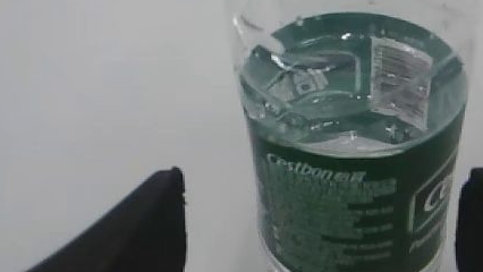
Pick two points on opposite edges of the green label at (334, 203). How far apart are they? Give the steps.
Physical span ≈ 5.1 cm
Opposite edges: (260, 207), (448, 199)
Span in the image = sqrt((448 - 260)^2 + (207 - 199)^2) = 188 px
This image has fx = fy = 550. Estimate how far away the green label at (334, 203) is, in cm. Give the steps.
Depth = focal length * physical span / span in the image = 550 * 5.1 / 188 = 14.9 cm
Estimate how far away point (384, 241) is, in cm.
14.3
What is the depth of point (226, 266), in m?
0.19
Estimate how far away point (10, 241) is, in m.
0.20
